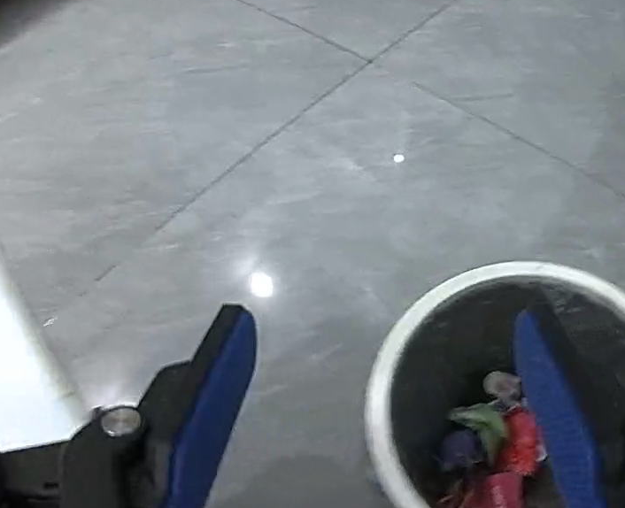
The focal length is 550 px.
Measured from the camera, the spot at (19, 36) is 45.5 inches away.
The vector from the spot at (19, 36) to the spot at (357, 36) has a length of 33.9 inches.
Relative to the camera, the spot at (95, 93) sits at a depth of 39.2 inches.
